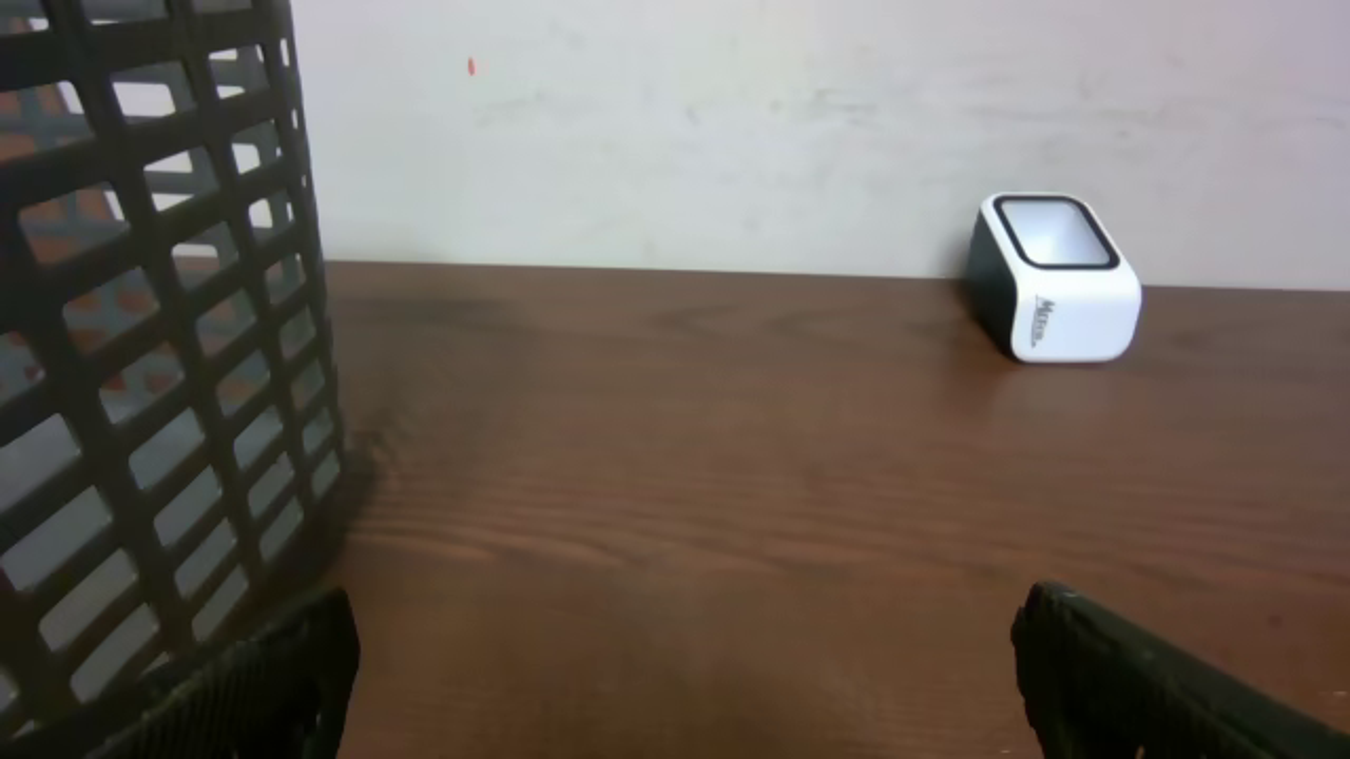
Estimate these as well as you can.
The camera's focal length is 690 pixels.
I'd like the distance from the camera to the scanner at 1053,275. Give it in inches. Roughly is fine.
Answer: approx. 18 inches
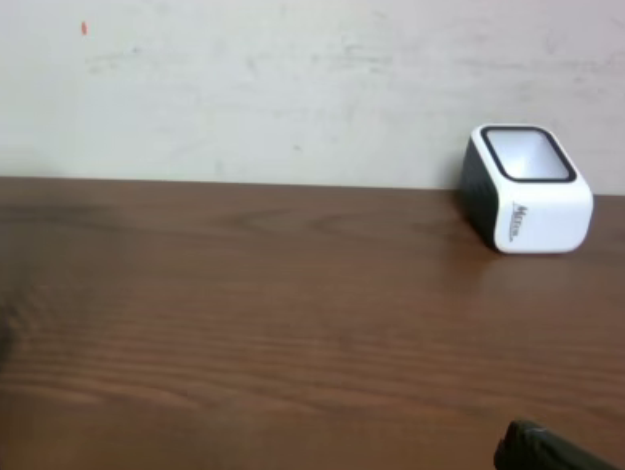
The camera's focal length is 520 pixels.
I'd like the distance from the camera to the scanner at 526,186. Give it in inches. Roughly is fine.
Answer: approx. 18 inches
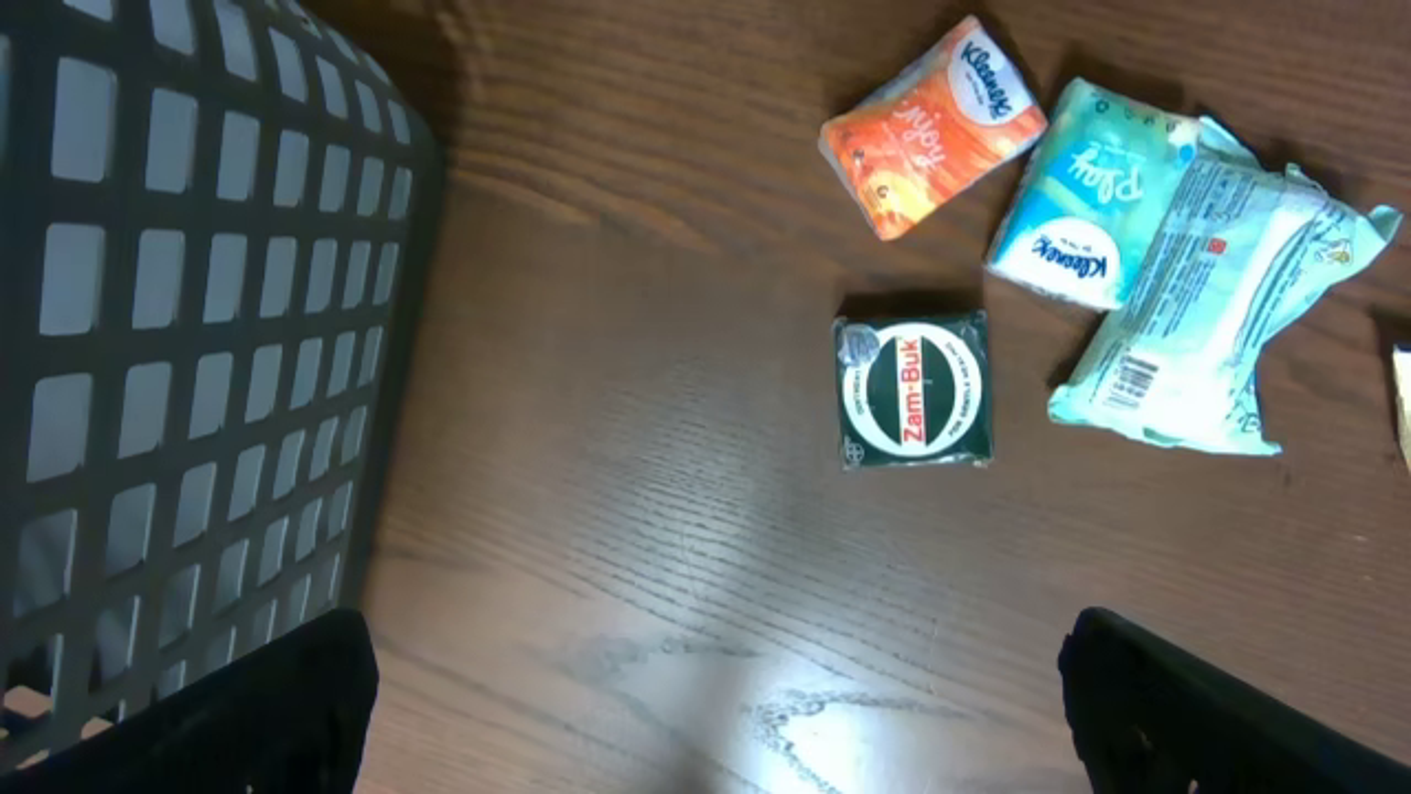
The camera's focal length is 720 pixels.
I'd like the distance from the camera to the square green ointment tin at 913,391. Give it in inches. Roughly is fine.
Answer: approx. 12 inches
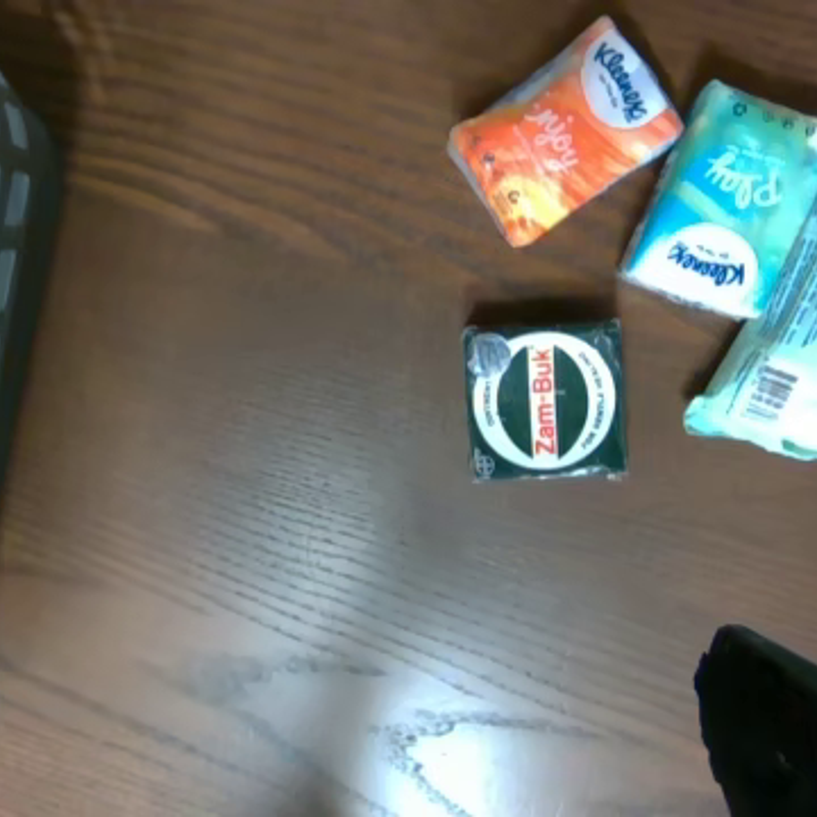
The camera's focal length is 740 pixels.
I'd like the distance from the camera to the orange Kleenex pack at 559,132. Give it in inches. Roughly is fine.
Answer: approx. 11 inches
